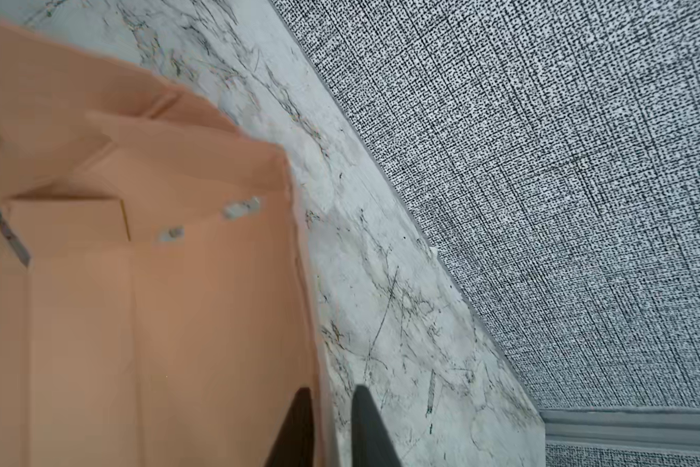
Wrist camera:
From the tips of the fingers, how far is it to the cardboard at 68,341? 14.6 cm.
